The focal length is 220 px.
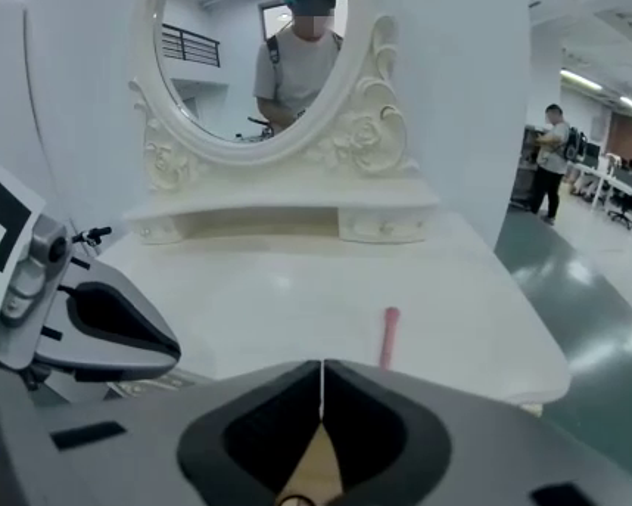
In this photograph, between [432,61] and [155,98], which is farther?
[155,98]

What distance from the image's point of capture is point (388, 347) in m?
0.23

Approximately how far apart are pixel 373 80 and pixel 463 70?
0.670 feet

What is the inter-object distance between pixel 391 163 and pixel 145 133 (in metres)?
0.62

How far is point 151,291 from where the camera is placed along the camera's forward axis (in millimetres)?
358

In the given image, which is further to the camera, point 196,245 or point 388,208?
point 196,245

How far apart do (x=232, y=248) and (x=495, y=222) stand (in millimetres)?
684

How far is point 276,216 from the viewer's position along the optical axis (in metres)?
0.53

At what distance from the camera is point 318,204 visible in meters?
0.39

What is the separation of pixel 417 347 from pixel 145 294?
1.473 feet

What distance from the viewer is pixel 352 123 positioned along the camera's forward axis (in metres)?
0.40

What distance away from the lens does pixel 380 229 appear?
38.9cm

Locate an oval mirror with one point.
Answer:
(267, 46)

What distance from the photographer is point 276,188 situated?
1.531ft

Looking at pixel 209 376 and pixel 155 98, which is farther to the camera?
pixel 155 98

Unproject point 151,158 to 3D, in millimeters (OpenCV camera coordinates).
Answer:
(-444, -248, 493)

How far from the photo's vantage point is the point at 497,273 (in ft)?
0.99

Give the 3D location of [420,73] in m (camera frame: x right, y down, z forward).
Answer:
(0.204, -0.357, 0.338)
